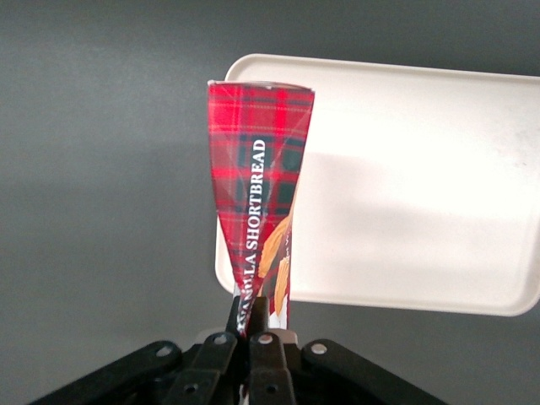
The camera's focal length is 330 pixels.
Give me the depth of the point at (110, 251).
Answer:
Roughly 38.2 cm.
Is the gap between the camera and the point at (274, 358) smaller than 21 cm?
Answer:
Yes
Please tell me the depth of the point at (399, 215) as seen from the camera.
Answer:
About 36.6 cm.
Quick one: depth of the point at (373, 78)?
Answer:
The camera is 34.1 cm from the point at (373, 78).
How long would a straight line from the point at (442, 171) to the point at (373, 78) be?
Answer:
Roughly 12.6 cm in a straight line.
How far apart, point to point, are the point at (274, 358) and the point at (440, 181)?
Answer:
About 32.3 cm, straight-line.
